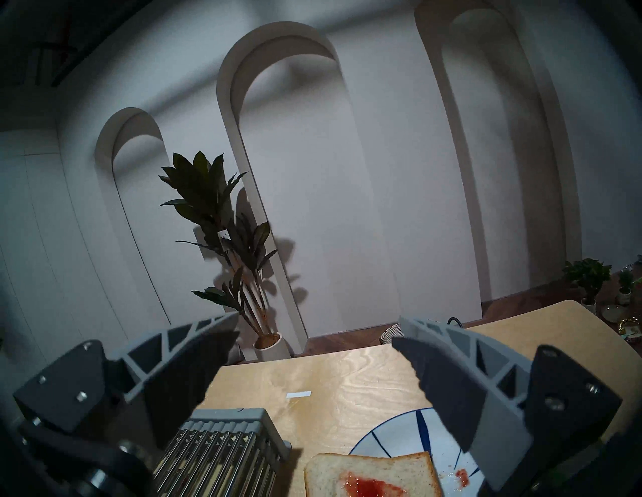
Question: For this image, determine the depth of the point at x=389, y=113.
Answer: about 1.324 m

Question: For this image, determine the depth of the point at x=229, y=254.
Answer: about 1.592 m

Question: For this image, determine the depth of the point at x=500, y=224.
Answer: about 1.532 m

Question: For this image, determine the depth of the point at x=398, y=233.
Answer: about 1.481 m

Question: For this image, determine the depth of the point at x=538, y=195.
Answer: about 1.436 m

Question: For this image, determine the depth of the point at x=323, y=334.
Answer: about 1.967 m

